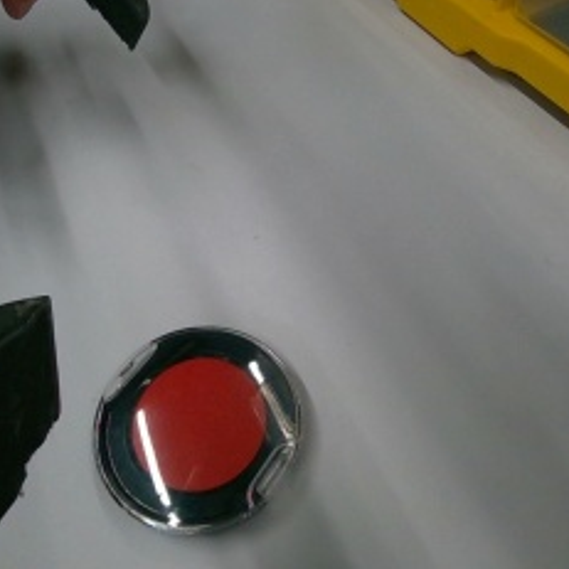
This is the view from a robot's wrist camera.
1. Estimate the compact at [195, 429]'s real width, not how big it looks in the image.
5.9cm
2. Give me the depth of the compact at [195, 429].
15.8cm
